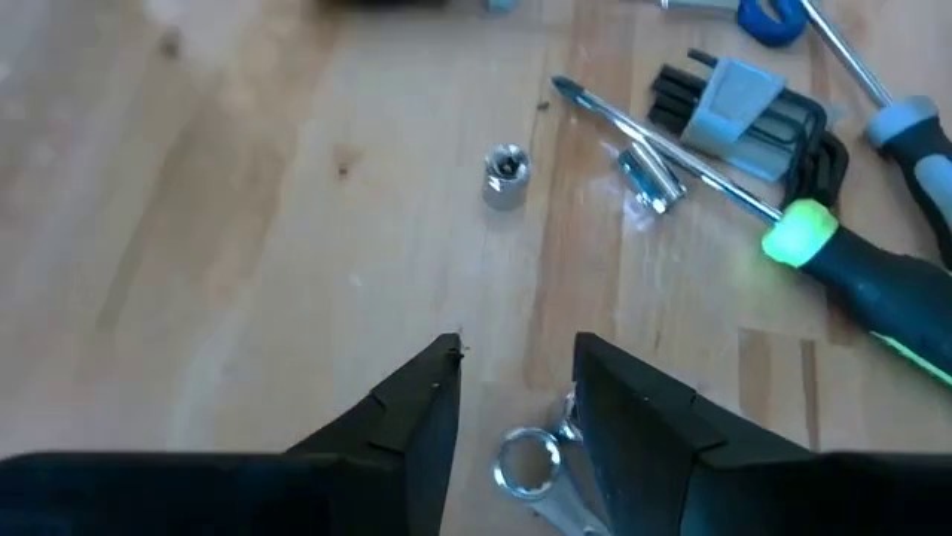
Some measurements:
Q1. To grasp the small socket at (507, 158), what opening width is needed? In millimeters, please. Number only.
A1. 17

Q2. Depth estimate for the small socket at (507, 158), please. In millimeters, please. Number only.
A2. 189

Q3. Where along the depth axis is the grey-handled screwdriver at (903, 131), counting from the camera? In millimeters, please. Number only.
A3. 185

